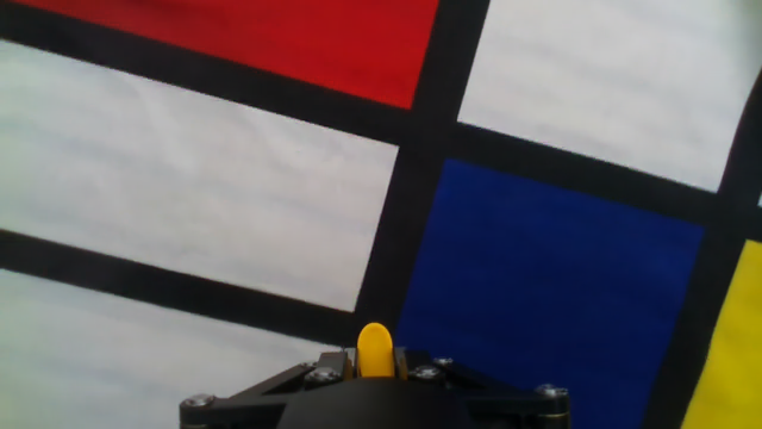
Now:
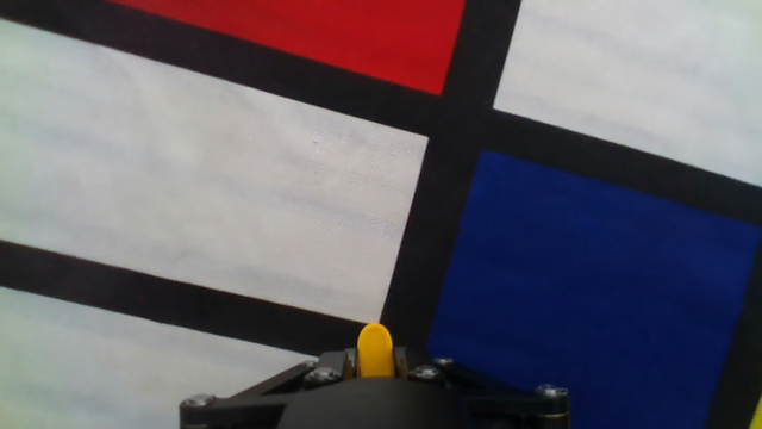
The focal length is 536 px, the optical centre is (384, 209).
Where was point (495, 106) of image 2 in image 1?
[459, 119]
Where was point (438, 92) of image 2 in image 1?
[408, 106]
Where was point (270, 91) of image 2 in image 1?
[259, 106]
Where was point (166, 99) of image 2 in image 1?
[168, 114]
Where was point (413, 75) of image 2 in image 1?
[385, 92]
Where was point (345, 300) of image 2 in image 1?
[326, 290]
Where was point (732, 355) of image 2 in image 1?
[678, 344]
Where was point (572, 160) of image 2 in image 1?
[529, 167]
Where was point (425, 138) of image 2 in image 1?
[396, 148]
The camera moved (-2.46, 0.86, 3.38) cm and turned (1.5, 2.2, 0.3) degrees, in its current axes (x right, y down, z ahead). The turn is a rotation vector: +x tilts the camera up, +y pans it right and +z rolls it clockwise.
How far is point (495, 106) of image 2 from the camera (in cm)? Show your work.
Match in image 1: (459, 119)
Lens distortion: small
Corrected for the turn = (459, 119) rotated by (-1.5, -2.2, -0.3) degrees = (437, 133)
Disparity in x = 437 − 495 = -58 px
Pixels from centre = 437 − 384 = 53 px
Depth = (focal length × move right − pixels from centre × move ahead) ÷ disparity = (536 × (-2.46) − 53 × 3.38) ÷ (-58) = (-1318.56 − 179.14) ÷ (-58) = -1497.7 ÷ (-58) = 25.8 cm
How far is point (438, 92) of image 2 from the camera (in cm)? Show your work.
Match in image 1: (408, 106)
Lens distortion: small
Corrected for the turn = (408, 106) rotated by (-1.5, -2.2, -0.3) degrees = (387, 121)
Disparity in x = 387 − 438 = -51 px
Pixels from centre = 387 − 384 = 3 px
Depth = (focal length × move right − pixels from centre × move ahead) ÷ disparity = (536 × (-2.46) − 3 × 3.38) ÷ (-51) = (-1318.56 − 10.14) ÷ (-51) = -1328.7 ÷ (-51) = 26.1 cm
